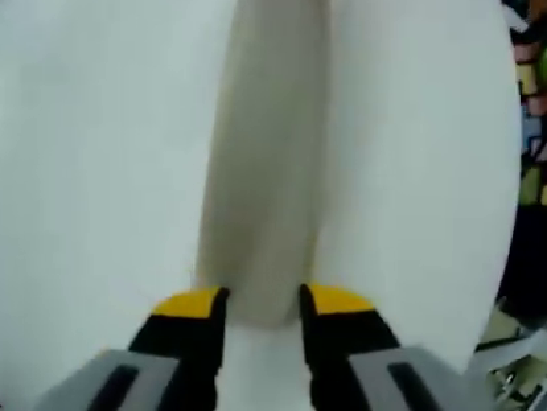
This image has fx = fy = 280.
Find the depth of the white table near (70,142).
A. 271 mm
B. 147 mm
B. 147 mm
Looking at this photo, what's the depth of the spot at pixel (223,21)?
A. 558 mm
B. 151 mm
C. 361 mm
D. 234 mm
B. 151 mm
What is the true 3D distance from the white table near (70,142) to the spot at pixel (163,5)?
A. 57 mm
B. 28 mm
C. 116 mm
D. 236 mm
C. 116 mm
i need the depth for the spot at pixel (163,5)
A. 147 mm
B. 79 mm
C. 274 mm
A. 147 mm
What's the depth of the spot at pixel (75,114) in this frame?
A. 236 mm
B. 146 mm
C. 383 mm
B. 146 mm
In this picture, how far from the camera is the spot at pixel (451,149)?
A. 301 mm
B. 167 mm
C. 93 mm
B. 167 mm
